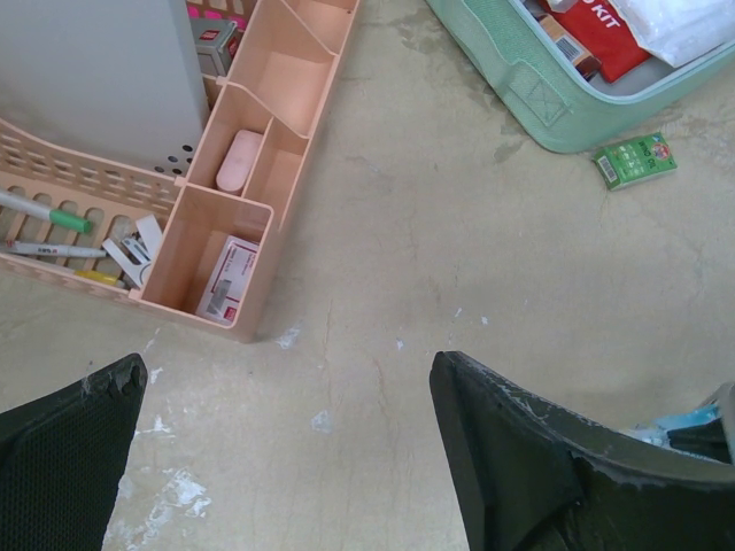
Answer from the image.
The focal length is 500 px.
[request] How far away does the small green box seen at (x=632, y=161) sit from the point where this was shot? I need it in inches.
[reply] It's about 16.0 inches away.
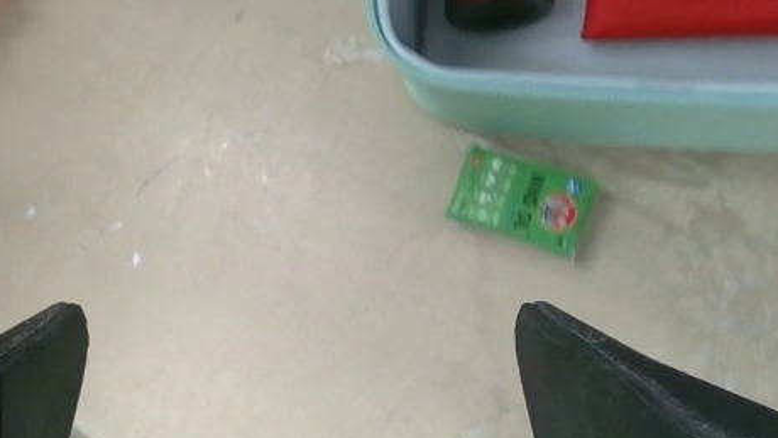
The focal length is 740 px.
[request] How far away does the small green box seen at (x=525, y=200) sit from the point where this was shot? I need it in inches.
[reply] It's about 12.2 inches away.
